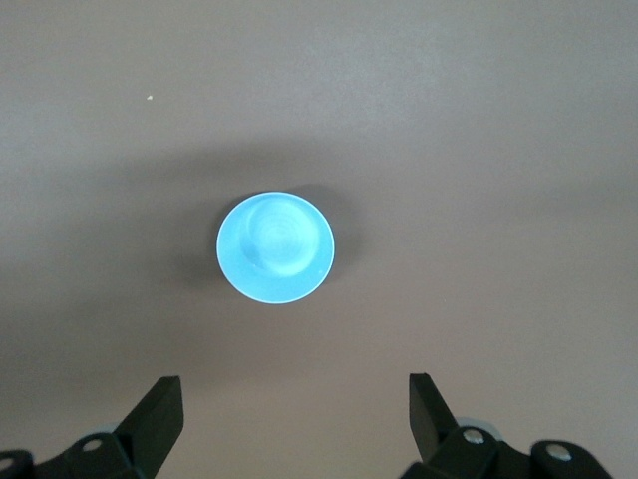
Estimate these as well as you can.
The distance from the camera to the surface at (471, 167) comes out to 17 in.
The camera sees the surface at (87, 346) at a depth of 18 in.
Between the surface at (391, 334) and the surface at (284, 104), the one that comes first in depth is the surface at (284, 104).
